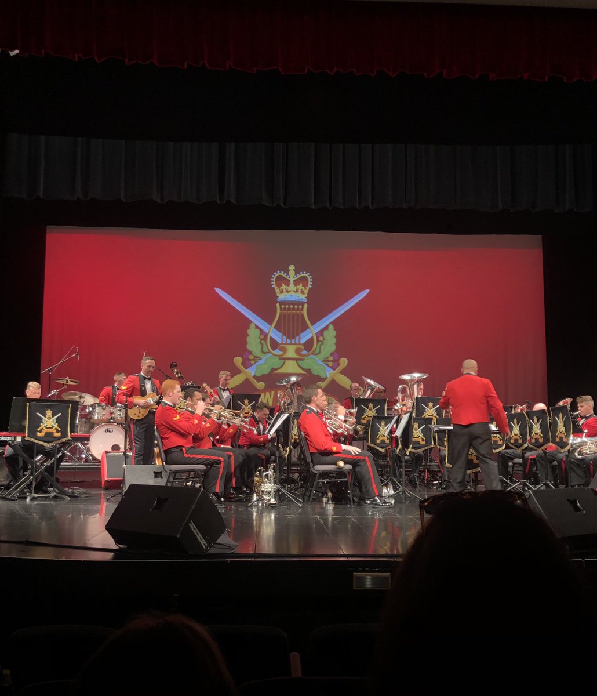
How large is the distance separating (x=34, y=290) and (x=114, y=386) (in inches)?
129

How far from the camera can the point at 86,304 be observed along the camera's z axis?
40.4 feet

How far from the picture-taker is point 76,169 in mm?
11086

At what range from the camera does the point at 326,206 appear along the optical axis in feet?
37.9

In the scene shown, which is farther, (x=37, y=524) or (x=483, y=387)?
(x=483, y=387)

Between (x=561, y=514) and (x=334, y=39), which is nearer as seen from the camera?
(x=561, y=514)

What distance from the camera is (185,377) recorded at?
12297 millimetres

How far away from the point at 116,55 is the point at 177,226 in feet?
21.3

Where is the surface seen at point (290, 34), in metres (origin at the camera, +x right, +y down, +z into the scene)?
(-0.08, -2.97, 6.22)

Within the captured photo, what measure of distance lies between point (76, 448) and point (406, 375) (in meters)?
5.86

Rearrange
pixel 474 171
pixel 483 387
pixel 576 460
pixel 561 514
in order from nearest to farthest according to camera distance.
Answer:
1. pixel 561 514
2. pixel 483 387
3. pixel 576 460
4. pixel 474 171

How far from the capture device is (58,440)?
26.6 feet

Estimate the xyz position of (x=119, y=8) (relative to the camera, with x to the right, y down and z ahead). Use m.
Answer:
(-1.65, -3.13, 6.05)

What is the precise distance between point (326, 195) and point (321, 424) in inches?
195

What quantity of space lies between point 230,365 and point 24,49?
714 cm

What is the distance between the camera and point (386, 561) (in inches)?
143

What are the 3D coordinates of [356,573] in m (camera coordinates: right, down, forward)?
(0.32, 1.23, 3.58)

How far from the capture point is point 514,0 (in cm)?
616

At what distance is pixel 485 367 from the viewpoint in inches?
495

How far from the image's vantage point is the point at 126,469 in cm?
737

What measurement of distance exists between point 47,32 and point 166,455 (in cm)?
457

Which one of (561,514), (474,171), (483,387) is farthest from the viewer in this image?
(474,171)

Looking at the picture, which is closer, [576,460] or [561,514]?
[561,514]
